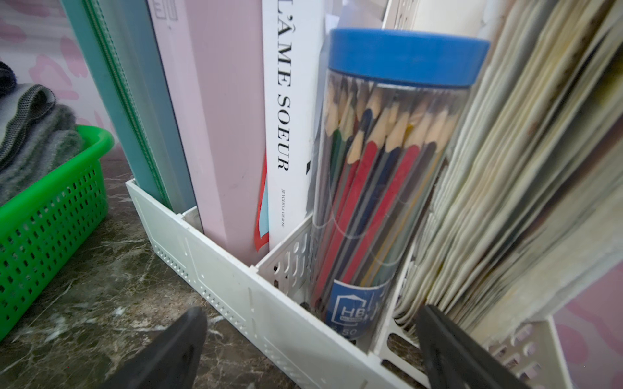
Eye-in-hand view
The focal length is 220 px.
(1) How far to go forward till I'm level with the blue-lidded pencil jar @ (x=388, y=168)?
Solution: Approximately 32 millimeters
(2) Estimate the distance from the fingertips to the basket @ (x=51, y=208).
Solution: Approximately 262 millimeters
(3) For the hand to aim right at the blue-lidded pencil jar @ (x=388, y=168), up or down according to its camera?
Solution: Up
(4) State whether the blue-lidded pencil jar @ (x=388, y=168) appears left or right of the gripper.
Solution: Right
